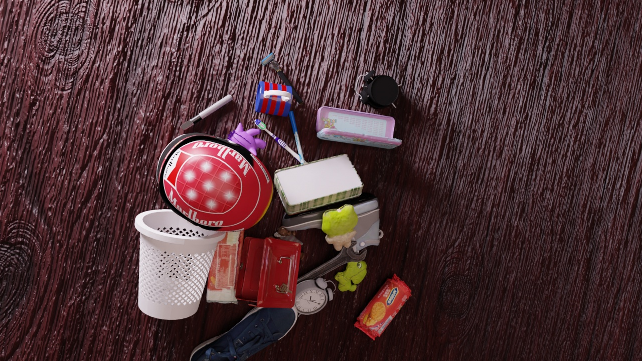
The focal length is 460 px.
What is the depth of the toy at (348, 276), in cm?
122.4
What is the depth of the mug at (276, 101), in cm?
110.0
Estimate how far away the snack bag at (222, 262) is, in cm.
113.3
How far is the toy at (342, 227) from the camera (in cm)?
111.7
